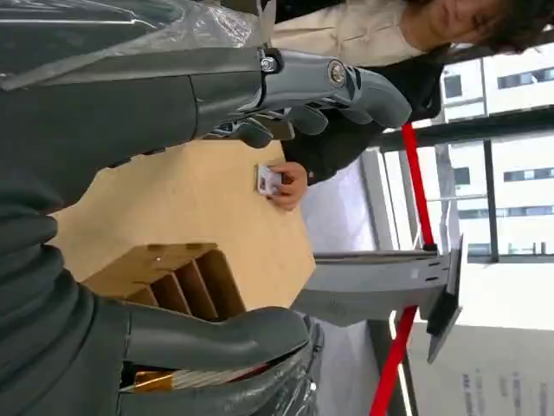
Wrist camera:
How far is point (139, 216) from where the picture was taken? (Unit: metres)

Looks like 0.43m.

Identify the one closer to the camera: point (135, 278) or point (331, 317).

Point (135, 278), I think.

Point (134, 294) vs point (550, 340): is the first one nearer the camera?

Yes

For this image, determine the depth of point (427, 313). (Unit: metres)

Close to 0.98m.

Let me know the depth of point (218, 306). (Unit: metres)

Close to 0.37m.

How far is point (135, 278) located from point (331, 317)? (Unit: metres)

Approximately 0.87m.

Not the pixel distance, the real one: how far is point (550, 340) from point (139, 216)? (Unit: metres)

About 1.73m.

